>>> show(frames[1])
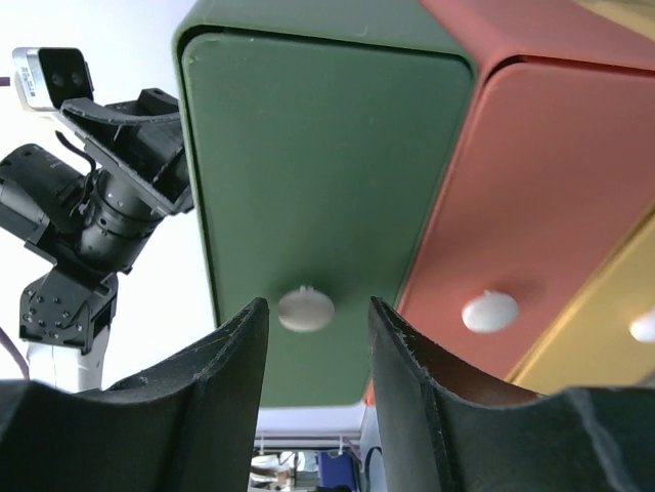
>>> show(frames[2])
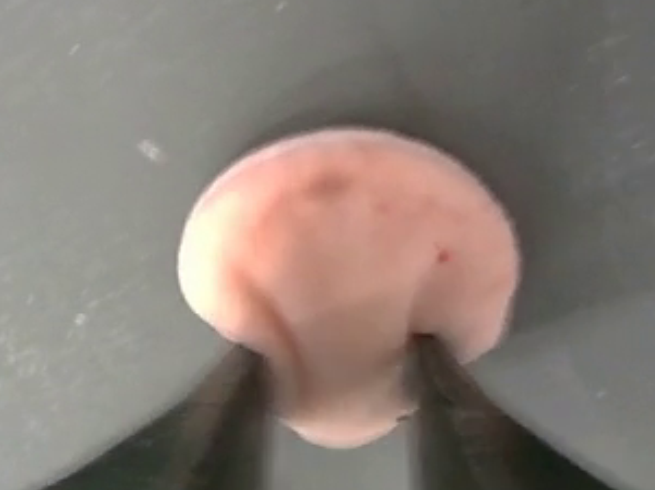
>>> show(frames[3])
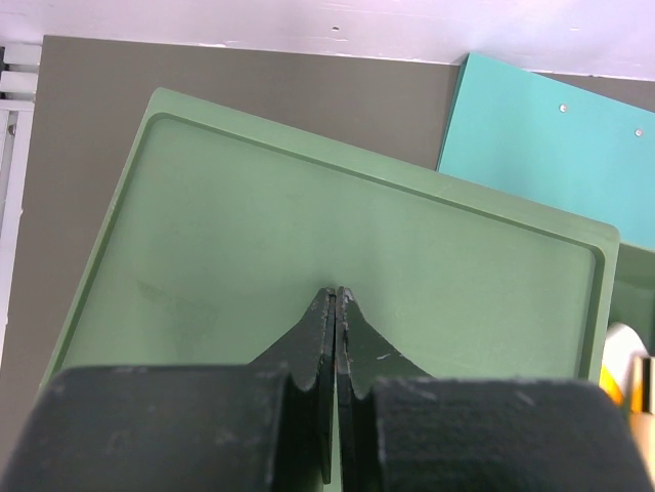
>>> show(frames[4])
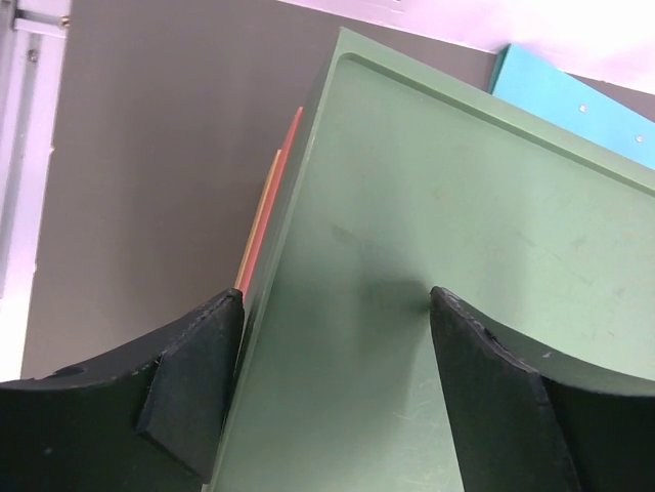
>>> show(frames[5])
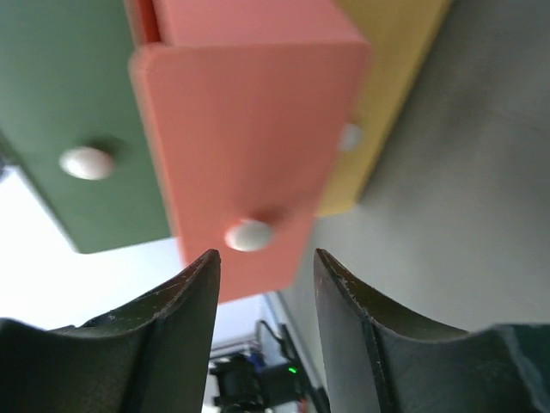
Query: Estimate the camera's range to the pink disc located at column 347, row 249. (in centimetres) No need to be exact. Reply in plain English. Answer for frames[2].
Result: The camera is 13cm from the pink disc located at column 347, row 249.
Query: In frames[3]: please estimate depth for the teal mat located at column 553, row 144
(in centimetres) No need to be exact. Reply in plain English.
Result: It's roughly 40cm from the lens.
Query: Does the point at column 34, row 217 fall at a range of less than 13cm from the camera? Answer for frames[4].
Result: no
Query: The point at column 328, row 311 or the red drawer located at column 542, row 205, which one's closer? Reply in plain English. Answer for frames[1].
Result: The red drawer located at column 542, row 205, it seems.
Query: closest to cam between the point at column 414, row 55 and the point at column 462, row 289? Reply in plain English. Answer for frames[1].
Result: the point at column 414, row 55
